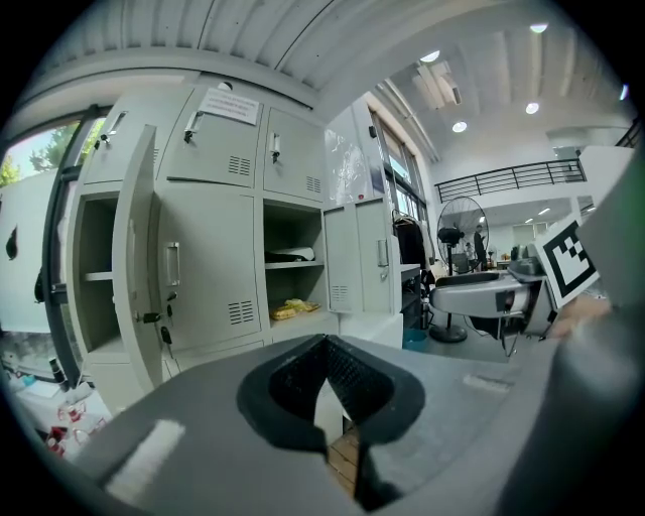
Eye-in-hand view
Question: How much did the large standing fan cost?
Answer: I can't tell the fan's price from the photo.

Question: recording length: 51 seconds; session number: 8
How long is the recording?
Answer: The recording is 51 seconds long.

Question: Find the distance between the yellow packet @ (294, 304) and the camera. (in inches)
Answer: 24.5 inches.

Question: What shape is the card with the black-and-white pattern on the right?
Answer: Square

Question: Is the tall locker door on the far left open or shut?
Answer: The tall locker door on the far left is open.

